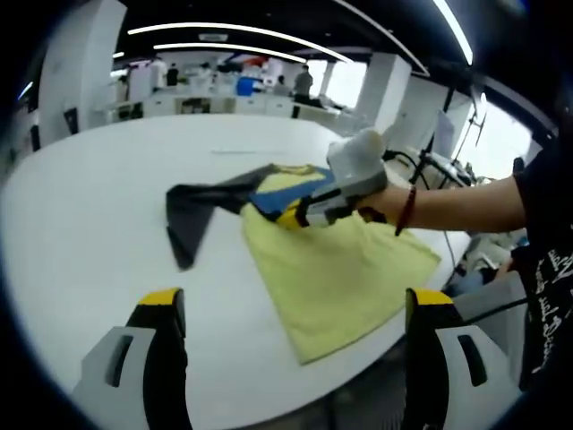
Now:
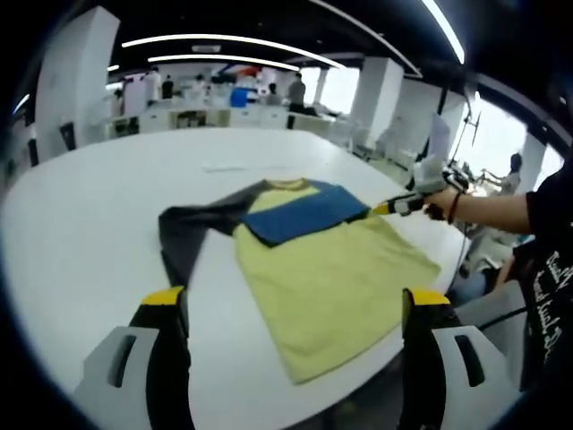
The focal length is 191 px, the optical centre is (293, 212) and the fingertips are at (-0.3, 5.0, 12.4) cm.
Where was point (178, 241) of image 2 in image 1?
[185, 217]
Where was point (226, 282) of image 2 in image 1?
[233, 258]
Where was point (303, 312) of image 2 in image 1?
[309, 291]
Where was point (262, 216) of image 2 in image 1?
[270, 197]
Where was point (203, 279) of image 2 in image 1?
[210, 254]
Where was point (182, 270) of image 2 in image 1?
[188, 246]
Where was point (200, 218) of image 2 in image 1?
[208, 195]
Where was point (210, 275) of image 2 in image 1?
[217, 251]
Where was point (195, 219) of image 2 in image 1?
[202, 196]
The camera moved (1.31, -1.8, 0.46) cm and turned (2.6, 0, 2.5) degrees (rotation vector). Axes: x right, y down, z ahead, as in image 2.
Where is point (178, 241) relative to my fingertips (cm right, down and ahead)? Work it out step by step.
Match in image 1: (185, 217)
Lens distortion: too large to triangulate
Depth ≈ 27.3 cm
Right of the camera ≈ -19.1 cm
Down from the camera ≈ 4.9 cm
From the fingertips = (right, down, depth) - fingertips = (-19.1, 4.9, 27.3) - (-0.3, 5.0, 12.4) = (-18.8, -0.1, 14.9) cm
If I closed now, would that point be between the fingertips? no
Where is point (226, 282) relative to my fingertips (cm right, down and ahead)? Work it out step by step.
Match in image 1: (233, 258)
Lens distortion: too large to triangulate
Depth ≈ 24.4 cm
Right of the camera ≈ -9.5 cm
Down from the camera ≈ 9.9 cm
From the fingertips = (right, down, depth) - fingertips = (-9.5, 9.9, 24.4) - (-0.3, 5.0, 12.4) = (-9.2, 4.9, 12.0) cm
If I closed now, would that point be between the fingertips? no
